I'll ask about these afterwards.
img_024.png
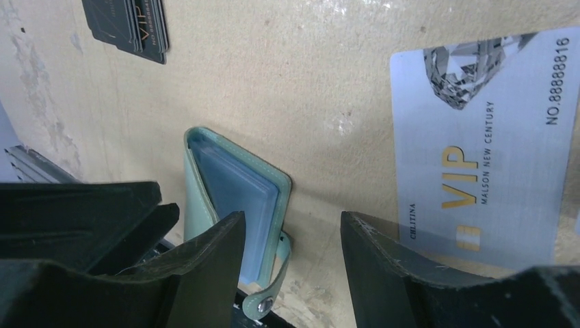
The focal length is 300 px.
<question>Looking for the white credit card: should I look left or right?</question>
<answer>Right.</answer>
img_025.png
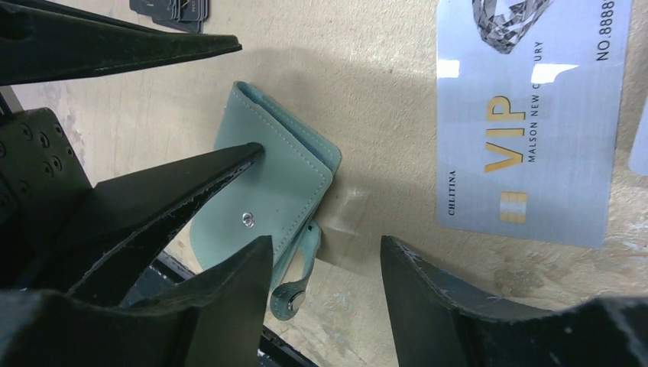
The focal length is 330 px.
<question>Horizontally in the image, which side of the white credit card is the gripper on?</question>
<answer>Left.</answer>
